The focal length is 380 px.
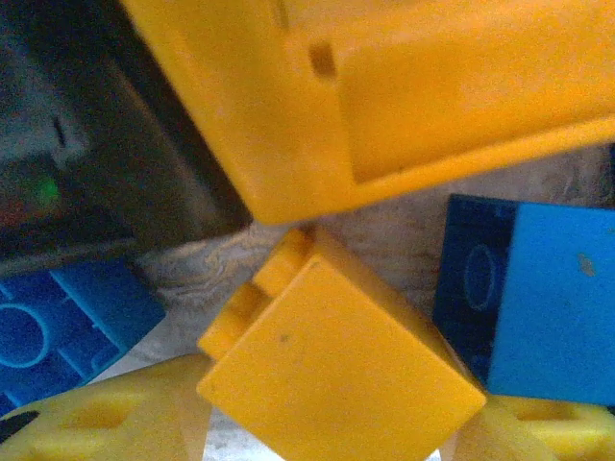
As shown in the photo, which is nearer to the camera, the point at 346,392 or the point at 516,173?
the point at 346,392

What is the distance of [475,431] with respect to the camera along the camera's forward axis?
0.066 m

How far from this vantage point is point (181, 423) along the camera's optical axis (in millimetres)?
74

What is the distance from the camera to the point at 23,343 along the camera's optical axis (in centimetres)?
7.6

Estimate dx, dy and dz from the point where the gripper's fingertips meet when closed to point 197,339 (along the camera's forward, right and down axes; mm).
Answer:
(2, -30, -7)

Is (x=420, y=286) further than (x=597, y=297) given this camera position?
Yes

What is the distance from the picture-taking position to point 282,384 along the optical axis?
0.062 metres

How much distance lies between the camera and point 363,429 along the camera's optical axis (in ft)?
0.208

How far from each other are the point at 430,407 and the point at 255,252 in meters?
0.050

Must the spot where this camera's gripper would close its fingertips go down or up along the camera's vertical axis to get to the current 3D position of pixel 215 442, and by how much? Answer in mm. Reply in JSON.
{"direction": "down", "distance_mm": 22}

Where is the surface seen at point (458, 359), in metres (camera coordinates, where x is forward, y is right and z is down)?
(0.072, 0.028, 0.025)

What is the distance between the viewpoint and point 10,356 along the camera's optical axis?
7.4 centimetres

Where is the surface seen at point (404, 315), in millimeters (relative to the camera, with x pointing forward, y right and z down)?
(69, 17, 16)

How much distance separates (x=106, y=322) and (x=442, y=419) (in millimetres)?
66

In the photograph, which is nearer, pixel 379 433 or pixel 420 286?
pixel 379 433

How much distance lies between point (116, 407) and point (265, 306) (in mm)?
37

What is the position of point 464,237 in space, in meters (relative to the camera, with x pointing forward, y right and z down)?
(0.079, 0.032, 0.001)

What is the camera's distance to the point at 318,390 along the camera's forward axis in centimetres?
6.2

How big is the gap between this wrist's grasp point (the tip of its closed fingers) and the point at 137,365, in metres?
0.047

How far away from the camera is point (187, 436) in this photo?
77mm

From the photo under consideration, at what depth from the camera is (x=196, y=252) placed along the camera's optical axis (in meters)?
0.092

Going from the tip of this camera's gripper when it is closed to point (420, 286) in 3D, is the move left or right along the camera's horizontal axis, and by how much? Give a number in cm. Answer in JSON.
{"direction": "right", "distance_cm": 2.5}

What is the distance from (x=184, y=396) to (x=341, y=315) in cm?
4.0

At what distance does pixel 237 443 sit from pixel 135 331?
44 millimetres
